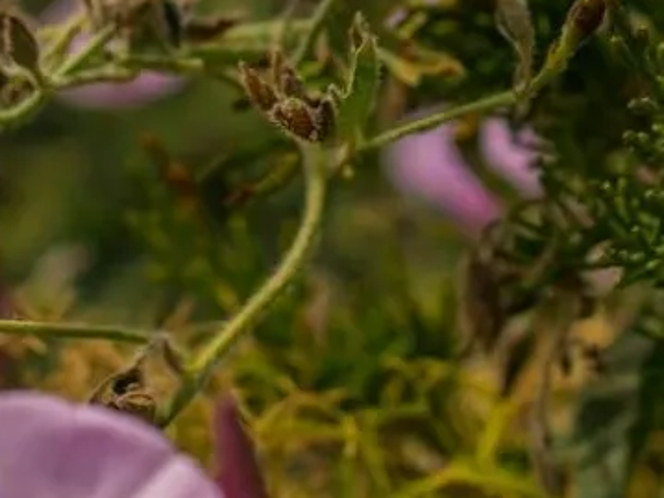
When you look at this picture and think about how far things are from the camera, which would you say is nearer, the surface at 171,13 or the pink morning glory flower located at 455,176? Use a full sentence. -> Of the surface at 171,13 and the pink morning glory flower located at 455,176, the lower depth value goes to the surface at 171,13.
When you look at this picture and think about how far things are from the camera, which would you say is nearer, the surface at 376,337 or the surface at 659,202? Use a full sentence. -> Of the surface at 376,337 and the surface at 659,202, the lower depth value goes to the surface at 659,202.
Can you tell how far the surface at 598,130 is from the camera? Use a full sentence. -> In this image, the depth of the surface at 598,130 is roughly 0.456 m.
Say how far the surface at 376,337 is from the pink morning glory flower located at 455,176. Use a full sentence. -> The straight-line distance between the surface at 376,337 and the pink morning glory flower located at 455,176 is 0.042 m.
